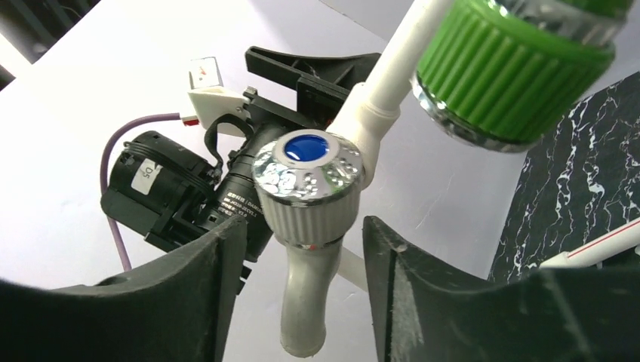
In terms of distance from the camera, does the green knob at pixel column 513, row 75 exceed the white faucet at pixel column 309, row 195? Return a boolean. False
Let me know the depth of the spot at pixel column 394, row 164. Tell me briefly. Maybe 69.9 cm.
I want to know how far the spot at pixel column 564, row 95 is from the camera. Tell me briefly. About 6.8 cm.
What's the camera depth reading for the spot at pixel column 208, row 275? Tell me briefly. Looks like 9.7 cm.
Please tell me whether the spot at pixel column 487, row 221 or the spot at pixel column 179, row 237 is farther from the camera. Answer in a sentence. The spot at pixel column 487, row 221, it's more distant.
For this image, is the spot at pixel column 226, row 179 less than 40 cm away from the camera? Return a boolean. True
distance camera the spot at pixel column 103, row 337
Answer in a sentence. Its depth is about 5.4 cm.
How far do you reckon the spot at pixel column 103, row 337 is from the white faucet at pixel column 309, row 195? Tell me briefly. Estimated: 6.8 cm.
